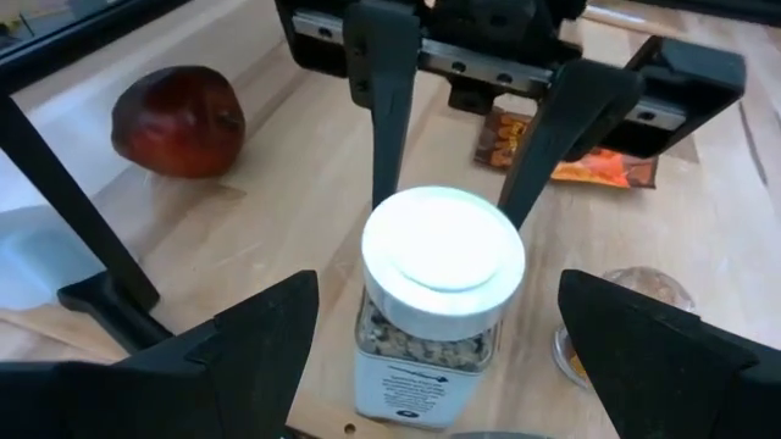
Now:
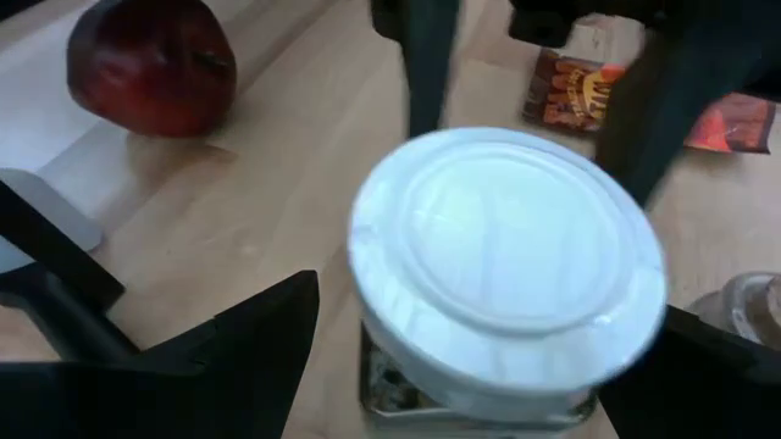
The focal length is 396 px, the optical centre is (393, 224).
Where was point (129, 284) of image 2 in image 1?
[164, 294]
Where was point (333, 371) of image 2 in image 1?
[328, 353]
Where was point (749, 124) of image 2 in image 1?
[642, 167]
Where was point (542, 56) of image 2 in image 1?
[490, 112]
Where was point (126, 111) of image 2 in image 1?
[160, 159]
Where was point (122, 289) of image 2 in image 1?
[159, 297]
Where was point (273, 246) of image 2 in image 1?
[278, 263]
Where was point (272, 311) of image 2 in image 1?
on the gripper
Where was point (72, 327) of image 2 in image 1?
[128, 322]
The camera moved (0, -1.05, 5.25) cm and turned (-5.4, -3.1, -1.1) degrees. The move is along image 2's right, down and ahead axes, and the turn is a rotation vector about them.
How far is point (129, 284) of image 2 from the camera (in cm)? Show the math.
In image 1: (164, 294)
Lens distortion: small
Corrected for the turn = (164, 294) rotated by (5.4, 3.1, 1.1) degrees = (193, 251)
Parallax in x = 193 - 129 = 64 px
Pixels from centre = 193 - 393 = -200 px
Depth = (focal length · move right - pixels from centre · move ahead) / parallax = (396 · 0 - (-200) · 5.25) / 64 = (0 - (-1050)) / 64 = 1050 / 64 = 16.4 cm
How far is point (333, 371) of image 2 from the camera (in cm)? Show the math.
In image 1: (328, 353)
Lens distortion: small
Corrected for the turn = (328, 353) rotated by (5.4, 3.1, 1.1) degrees = (349, 311)
Parallax in y = 311 - 371 = -60 px
Pixels from centre = 311 - 224 = 87 px
Depth = (focal length · move down - pixels from centre · move ahead) / parallax = (396 · (-1.05) - 87 · 5.25) / (-60) = (-415.8 - 456.75) / (-60) = -872.55 / (-60) = 14.5 cm
